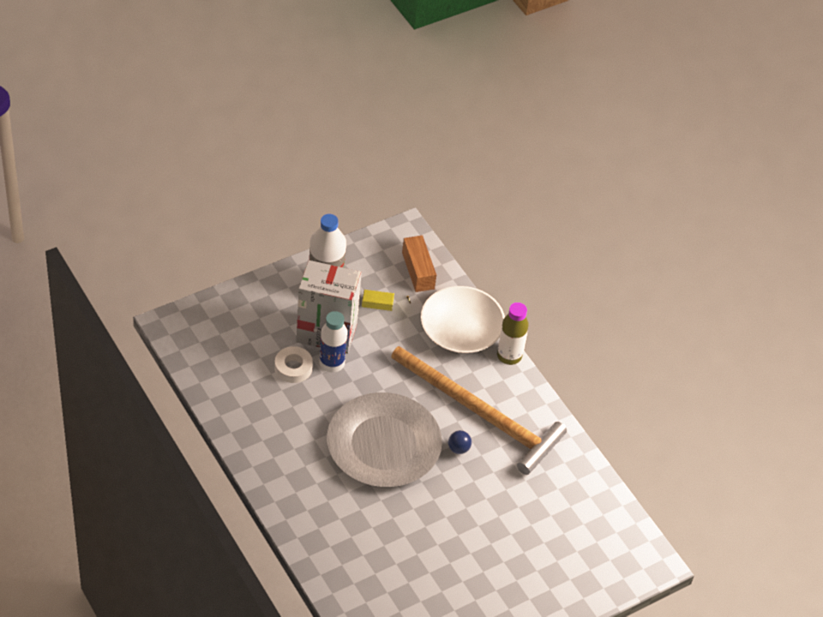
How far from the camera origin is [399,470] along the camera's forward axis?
324.0cm

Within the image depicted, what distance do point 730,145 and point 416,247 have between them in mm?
1665

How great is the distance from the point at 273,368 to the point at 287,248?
4.184ft

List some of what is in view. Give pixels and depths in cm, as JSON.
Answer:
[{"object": "ball", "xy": [459, 442], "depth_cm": 324.8}, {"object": "plate", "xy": [384, 440], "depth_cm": 327.9}]

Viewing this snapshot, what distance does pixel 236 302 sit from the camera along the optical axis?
11.299 ft

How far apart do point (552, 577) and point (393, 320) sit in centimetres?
57.3

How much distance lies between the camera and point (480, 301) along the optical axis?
346.3cm

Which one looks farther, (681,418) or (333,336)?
(681,418)

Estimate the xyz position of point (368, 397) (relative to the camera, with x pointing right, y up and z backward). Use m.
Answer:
(-0.073, -0.150, -3.319)

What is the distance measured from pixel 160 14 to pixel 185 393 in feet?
6.55

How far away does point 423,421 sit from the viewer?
10.825 feet

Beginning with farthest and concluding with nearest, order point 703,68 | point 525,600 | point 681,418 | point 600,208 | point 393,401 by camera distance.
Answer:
point 703,68, point 600,208, point 681,418, point 393,401, point 525,600

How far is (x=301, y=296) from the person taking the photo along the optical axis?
10.826ft

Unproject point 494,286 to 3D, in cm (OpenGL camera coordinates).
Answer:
(19.3, 5.1, -458.4)

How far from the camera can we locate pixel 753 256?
15.434 ft

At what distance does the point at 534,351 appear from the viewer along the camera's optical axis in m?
4.47

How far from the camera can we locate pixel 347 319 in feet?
10.89

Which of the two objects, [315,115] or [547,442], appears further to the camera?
[315,115]
